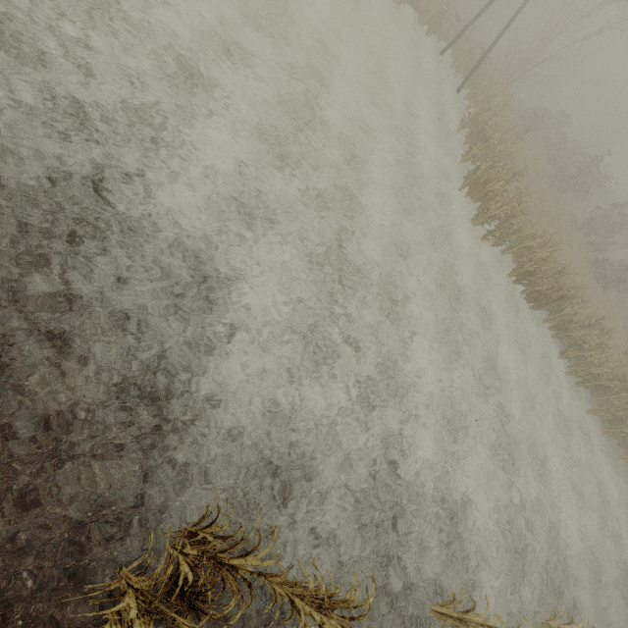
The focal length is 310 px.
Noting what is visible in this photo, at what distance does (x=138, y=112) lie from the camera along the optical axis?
236 inches

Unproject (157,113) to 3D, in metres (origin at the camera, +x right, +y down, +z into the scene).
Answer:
(-3.11, -3.99, 6.24)

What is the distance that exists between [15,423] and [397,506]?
20.2ft

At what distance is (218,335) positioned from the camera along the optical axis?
526cm

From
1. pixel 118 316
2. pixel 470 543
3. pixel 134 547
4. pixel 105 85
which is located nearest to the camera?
pixel 134 547

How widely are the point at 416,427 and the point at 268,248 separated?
5275mm

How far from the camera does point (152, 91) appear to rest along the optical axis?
6375 mm

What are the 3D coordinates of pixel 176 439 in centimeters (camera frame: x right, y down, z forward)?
(-190, 172, 432)

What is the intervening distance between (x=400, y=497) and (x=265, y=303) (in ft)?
15.4

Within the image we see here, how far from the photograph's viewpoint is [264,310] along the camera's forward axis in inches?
237

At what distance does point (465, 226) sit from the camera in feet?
44.7

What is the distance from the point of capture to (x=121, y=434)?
3.98m

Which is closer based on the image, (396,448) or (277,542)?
(277,542)

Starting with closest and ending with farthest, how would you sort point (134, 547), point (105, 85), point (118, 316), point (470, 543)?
point (134, 547)
point (118, 316)
point (105, 85)
point (470, 543)

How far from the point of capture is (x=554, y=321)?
46.8 feet

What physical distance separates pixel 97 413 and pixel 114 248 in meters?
2.42

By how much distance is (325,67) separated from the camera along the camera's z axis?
11.6 m

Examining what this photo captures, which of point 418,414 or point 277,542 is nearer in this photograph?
point 277,542

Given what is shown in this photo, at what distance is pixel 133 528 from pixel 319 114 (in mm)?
11166

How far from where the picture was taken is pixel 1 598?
9.73ft

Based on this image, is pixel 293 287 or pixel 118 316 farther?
pixel 293 287

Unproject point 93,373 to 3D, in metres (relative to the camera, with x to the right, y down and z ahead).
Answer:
(-2.84, 0.77, 4.05)
